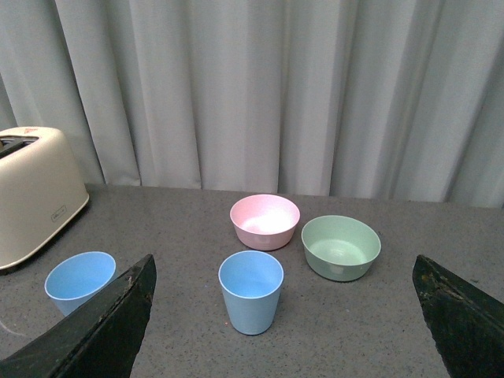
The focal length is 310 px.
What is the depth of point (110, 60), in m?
0.567
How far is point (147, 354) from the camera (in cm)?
36.6
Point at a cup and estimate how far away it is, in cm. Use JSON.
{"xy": [250, 275], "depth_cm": 41.4}
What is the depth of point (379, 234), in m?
0.559
